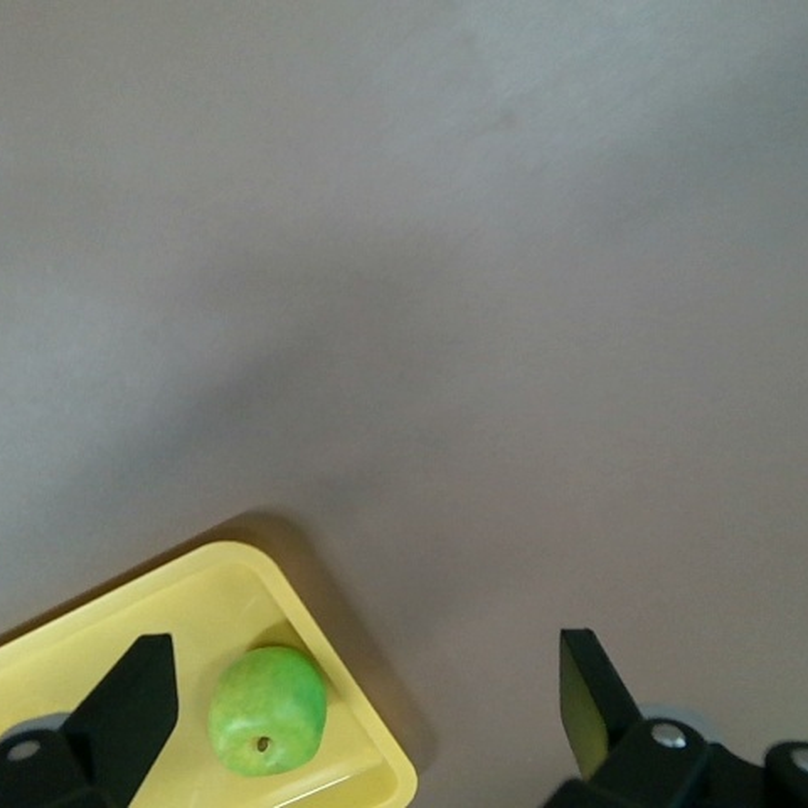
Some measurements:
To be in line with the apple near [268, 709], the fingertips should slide 8 cm to the left.
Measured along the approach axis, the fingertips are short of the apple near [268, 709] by 23 cm.
